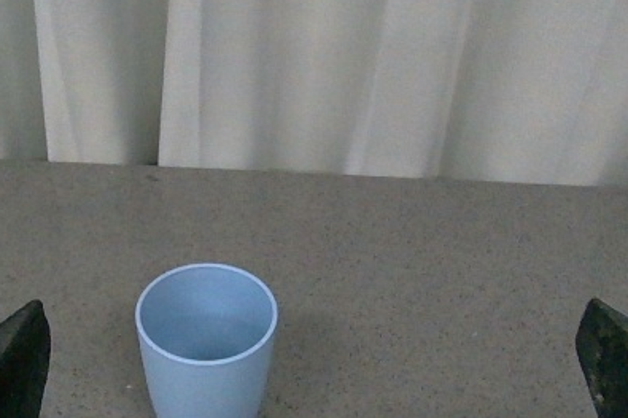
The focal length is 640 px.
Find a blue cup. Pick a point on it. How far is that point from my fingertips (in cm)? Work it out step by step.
Where the fingertips would meet: pixel (302, 324), depth ~ 10.2 cm
Blue cup: pixel (204, 315), depth ~ 40.1 cm
Ahead = object depth - fingertip depth = 40.1 - 10.2 = 29.9 cm
Right of the fingertips ~ -3.6 cm
Down from the fingertips ~ 5.8 cm
Distance = sqrt(ahead**2 + right**2 + down**2) = sqrt(29.9**2 + (-3.6)**2 + 5.8**2) = 30.7 cm
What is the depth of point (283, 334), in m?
0.484
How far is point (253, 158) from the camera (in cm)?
70.3
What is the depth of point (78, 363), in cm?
45.2
